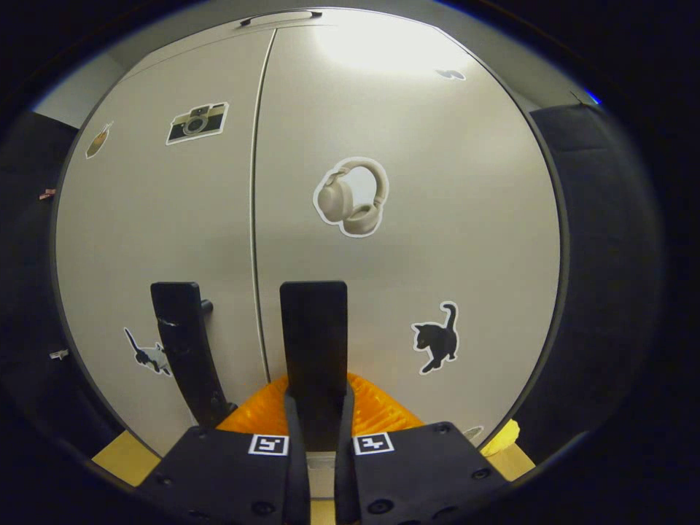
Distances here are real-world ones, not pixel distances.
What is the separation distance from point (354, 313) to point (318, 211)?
0.069 meters

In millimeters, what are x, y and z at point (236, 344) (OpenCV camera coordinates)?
(-68, 58, 123)

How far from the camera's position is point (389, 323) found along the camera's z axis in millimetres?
135

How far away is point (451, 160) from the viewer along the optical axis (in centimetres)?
13.4

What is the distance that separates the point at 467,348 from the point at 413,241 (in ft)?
0.317

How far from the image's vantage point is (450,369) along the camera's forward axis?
143 mm

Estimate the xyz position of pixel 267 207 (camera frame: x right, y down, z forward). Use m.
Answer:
(-0.046, -0.036, 0.123)

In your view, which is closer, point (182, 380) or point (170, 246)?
point (182, 380)

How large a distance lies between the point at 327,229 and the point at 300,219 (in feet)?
0.052

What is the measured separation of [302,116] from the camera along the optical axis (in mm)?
121

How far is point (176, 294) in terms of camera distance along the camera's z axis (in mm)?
84

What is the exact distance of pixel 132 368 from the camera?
112mm

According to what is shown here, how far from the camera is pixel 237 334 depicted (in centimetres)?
12.3

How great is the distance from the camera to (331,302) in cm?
9.5

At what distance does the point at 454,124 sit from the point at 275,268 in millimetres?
172

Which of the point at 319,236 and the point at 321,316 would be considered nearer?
the point at 321,316

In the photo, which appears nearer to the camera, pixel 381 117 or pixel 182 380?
pixel 182 380

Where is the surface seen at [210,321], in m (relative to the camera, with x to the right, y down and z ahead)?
(-0.084, 0.041, 0.120)

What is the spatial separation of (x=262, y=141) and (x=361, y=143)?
0.061 m

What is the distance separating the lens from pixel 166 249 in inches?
4.53

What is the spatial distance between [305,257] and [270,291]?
0.029 meters
